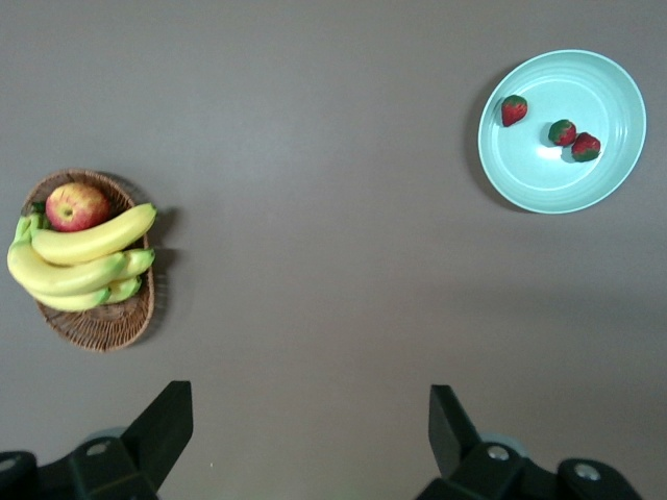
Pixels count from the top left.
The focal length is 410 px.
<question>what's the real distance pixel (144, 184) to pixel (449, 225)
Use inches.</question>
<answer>18 in</answer>
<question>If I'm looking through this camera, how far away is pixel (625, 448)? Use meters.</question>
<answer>0.59 m</answer>
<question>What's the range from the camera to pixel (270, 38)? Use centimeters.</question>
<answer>54 cm</answer>
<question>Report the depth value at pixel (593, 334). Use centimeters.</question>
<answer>56 cm</answer>
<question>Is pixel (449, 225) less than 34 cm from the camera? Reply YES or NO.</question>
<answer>NO</answer>
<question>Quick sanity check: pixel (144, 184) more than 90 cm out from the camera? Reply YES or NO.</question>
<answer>NO</answer>
